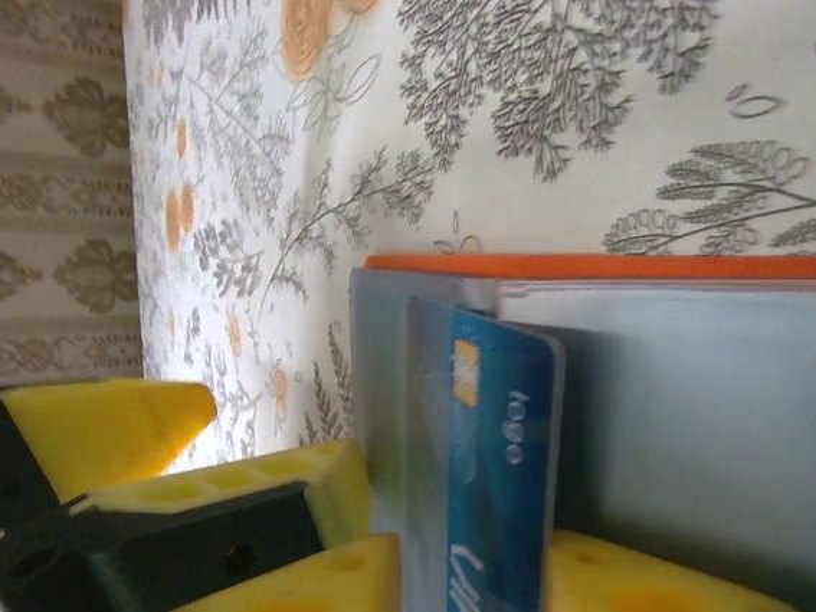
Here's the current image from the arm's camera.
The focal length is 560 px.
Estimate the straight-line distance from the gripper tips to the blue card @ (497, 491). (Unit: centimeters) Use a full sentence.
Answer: The blue card @ (497, 491) is located 1.5cm from the end effector's fingertips.
